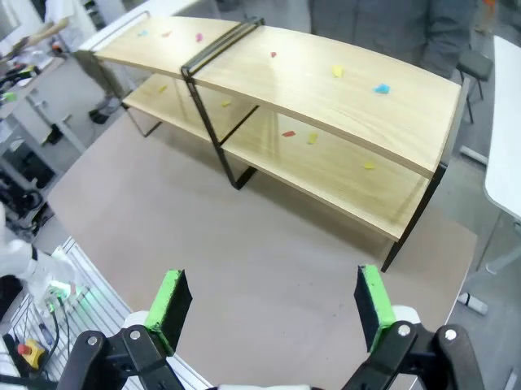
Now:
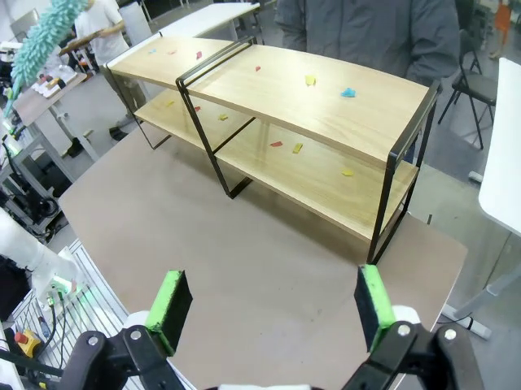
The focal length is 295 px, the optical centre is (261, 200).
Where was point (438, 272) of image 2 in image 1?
[451, 261]
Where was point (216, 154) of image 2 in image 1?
[222, 146]
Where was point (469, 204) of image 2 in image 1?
[461, 178]
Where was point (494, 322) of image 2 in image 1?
[491, 298]
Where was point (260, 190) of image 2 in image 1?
[268, 180]
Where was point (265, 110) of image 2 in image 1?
[291, 105]
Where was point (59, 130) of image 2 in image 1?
[37, 118]
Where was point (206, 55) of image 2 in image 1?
[209, 38]
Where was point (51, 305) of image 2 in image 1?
[52, 312]
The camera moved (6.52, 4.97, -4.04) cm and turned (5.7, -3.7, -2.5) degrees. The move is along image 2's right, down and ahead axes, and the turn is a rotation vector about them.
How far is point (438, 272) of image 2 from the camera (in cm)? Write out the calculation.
Same point in image 1: (451, 261)
Lens distortion: too large to triangulate
Depth: about 54.6 cm
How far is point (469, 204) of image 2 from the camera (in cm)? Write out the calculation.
Same point in image 1: (461, 178)
Lens distortion: too large to triangulate
Depth: about 143.7 cm
